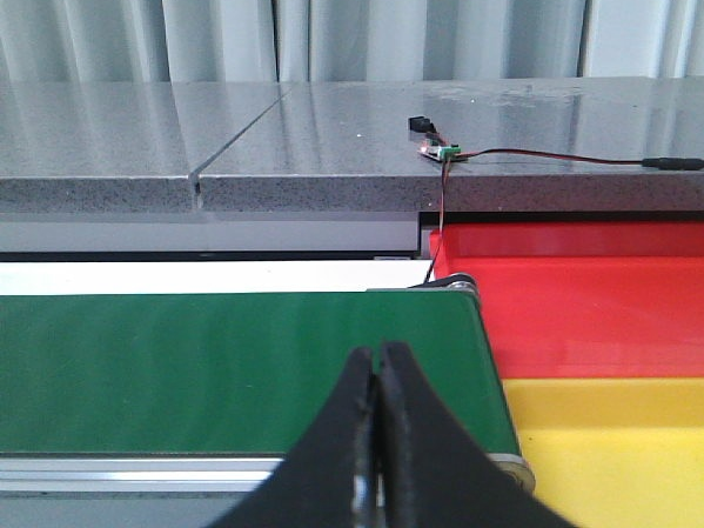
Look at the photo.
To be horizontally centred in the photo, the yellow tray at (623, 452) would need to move left.
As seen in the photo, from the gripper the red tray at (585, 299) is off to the right.
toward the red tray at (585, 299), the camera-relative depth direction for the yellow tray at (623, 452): farther
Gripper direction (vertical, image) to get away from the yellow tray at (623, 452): up.
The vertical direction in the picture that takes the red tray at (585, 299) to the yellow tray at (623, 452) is down.
